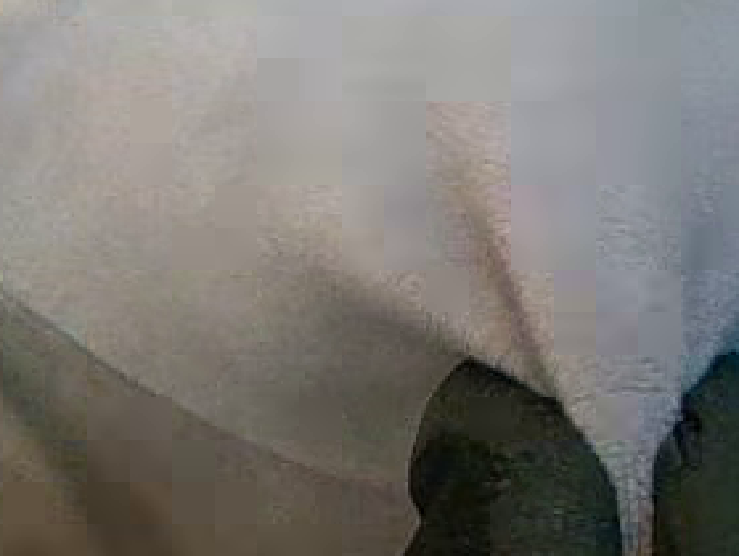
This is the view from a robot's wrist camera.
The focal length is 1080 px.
Would you say the fabric near 618,207 sits under 200 mm away from the camera? Reply YES or NO.
YES
Which sits closer to the camera, the spot at 300,289 or the spot at 546,549, in this frame?
the spot at 546,549
The spot at 287,223 closer than the spot at 644,374? Reply YES or NO.
NO
For the spot at 297,202 and the spot at 470,475, how much farther from the camera is the first (millimetres)?
39 mm
Next, the distance between the spot at 287,223 and the fabric near 618,207. Report lengths in millimetres.
37 mm
Please determine how far apart the spot at 470,475 and the spot at 300,289 are. Report lengths in millimetres.
38 mm
